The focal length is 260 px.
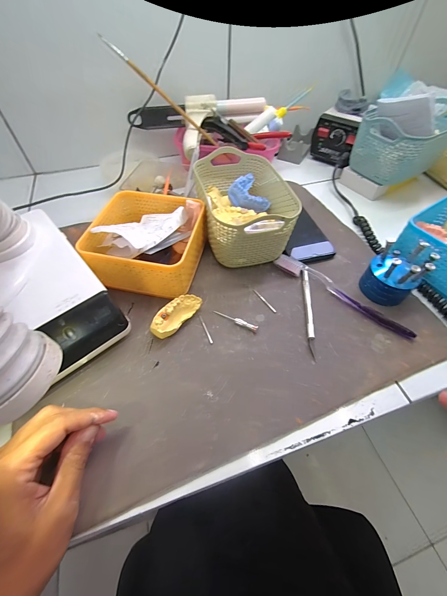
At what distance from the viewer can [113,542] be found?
33.08 inches

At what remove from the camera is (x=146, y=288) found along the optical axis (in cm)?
32.5

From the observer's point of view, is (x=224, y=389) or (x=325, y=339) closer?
(x=224, y=389)

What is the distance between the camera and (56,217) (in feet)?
1.69

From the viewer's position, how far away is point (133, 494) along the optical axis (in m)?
0.22

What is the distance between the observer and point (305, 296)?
0.34m

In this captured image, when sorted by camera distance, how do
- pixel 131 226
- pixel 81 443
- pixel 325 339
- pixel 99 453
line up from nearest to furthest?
pixel 81 443 < pixel 99 453 < pixel 325 339 < pixel 131 226

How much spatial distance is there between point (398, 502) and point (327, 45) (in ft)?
4.21

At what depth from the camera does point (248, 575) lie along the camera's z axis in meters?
0.41

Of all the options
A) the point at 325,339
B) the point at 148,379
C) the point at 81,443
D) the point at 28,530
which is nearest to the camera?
the point at 28,530

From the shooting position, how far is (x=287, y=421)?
25.5 cm

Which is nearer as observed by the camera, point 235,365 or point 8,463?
point 8,463

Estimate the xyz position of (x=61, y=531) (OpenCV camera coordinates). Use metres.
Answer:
(-0.109, 0.158, 0.176)

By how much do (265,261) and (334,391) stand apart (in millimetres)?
187

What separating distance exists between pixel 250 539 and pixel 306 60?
96.9 cm

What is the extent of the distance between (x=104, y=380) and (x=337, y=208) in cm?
45.0

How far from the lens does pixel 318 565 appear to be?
38.5 centimetres

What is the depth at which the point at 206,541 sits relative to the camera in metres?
0.45

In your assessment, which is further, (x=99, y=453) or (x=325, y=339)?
(x=325, y=339)

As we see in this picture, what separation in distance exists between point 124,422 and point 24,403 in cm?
11.3

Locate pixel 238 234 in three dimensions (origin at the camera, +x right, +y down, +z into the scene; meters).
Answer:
(0.017, -0.075, 0.309)

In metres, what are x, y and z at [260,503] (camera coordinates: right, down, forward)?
(0.064, 0.359, 0.457)

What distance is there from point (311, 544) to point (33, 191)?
0.77 m
